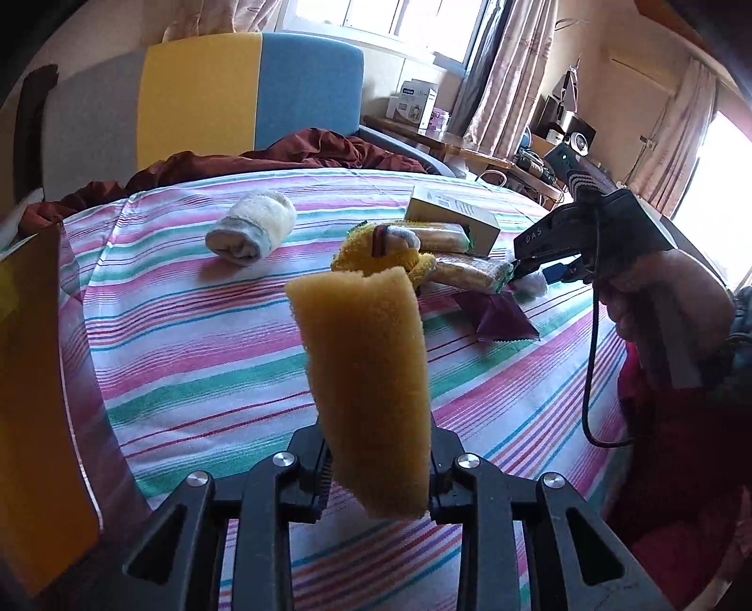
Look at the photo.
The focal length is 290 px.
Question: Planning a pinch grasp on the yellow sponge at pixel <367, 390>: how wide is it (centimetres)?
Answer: 2.9

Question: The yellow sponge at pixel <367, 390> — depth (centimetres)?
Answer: 6.6

